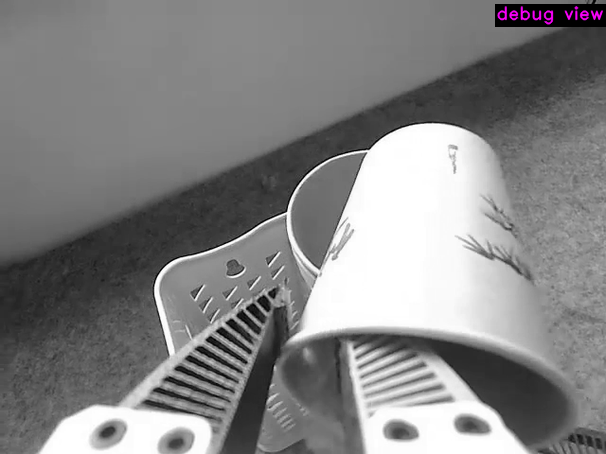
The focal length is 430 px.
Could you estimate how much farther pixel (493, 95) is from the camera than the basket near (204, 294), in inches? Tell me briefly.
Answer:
The extra depth of pixel (493, 95) over the basket near (204, 294) is 10.0 inches.
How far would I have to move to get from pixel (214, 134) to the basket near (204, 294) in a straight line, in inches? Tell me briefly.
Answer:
The basket near (204, 294) lies at a distance from pixel (214, 134) of about 9.5 inches.
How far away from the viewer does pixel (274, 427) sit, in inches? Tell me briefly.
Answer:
The camera is separated from pixel (274, 427) by 10.6 inches.
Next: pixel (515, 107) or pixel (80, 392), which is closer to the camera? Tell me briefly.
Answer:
Looking at pixel (515, 107) and pixel (80, 392), what sits nearer the lens is pixel (80, 392).
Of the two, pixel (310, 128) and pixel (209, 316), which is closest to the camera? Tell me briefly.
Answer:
Of the two, pixel (310, 128) and pixel (209, 316), the one nearest the camera is pixel (209, 316).
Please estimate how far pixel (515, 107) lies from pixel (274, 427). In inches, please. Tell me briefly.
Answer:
Between pixel (515, 107) and pixel (274, 427), the distance is 16.9 inches.
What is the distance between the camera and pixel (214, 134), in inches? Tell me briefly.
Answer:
Pixel (214, 134) has a depth from the camera of 17.6 inches.
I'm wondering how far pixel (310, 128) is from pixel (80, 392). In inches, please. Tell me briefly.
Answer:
The straight-line distance between pixel (80, 392) and pixel (310, 128) is 13.7 inches.
